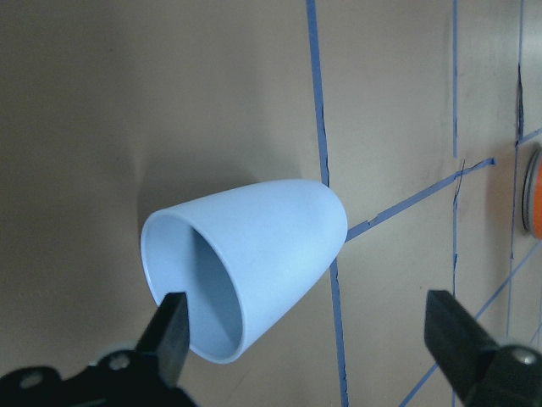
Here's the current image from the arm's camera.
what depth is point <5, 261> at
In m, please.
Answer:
Approximately 0.172 m.
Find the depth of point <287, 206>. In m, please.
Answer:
The depth is 0.205 m.
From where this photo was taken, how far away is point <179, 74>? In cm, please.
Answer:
Point <179, 74> sits about 21.8 cm away.
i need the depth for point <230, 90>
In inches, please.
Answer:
9.5 in from the camera.
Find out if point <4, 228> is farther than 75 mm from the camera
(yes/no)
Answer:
Yes
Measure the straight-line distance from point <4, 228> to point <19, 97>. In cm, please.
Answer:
It's about 5.6 cm.
